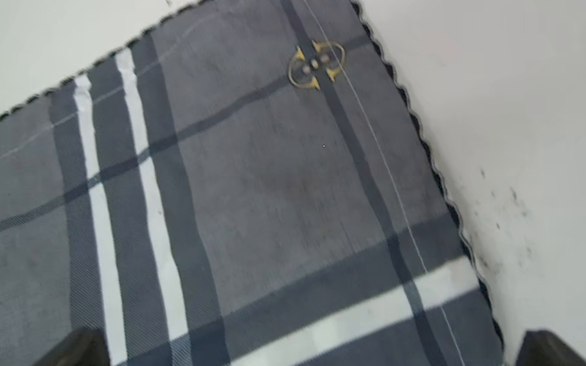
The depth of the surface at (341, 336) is twenty-four centimetres.
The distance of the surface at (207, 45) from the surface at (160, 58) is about four centimetres.
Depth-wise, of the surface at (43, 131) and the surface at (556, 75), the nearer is the surface at (556, 75).
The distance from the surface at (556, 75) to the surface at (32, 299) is thirty-five centimetres.
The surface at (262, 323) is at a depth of twenty-five centimetres.
